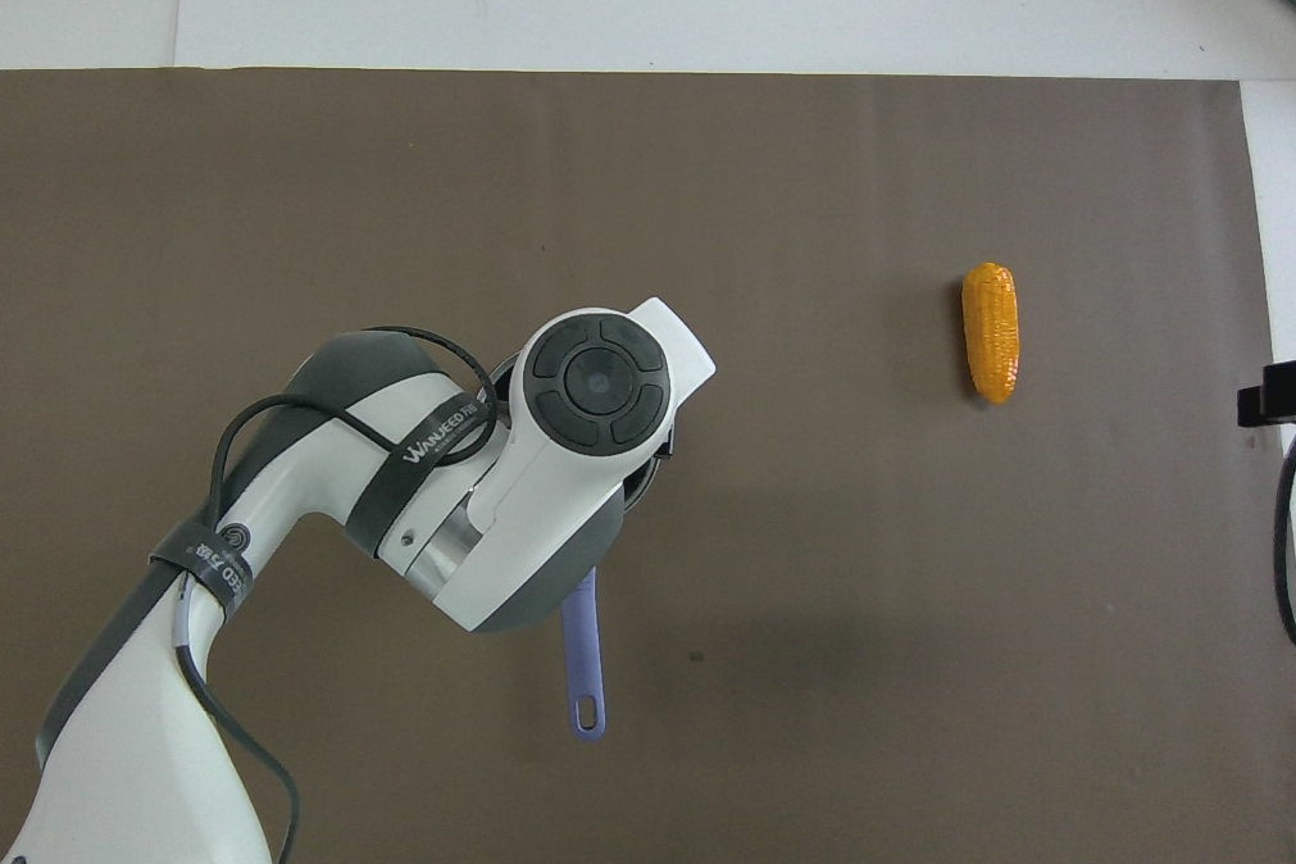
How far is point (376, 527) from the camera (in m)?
0.444
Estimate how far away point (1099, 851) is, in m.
0.828
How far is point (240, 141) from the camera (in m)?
0.923
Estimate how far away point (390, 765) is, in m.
0.831
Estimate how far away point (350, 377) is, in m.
0.436
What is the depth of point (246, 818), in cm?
36.2
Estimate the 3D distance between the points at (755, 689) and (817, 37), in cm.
68.3
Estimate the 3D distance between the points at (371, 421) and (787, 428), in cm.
55.8
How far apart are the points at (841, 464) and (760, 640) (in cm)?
19.2
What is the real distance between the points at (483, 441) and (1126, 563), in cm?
74.3
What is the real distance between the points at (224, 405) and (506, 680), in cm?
39.0
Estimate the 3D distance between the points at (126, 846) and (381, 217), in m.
0.681
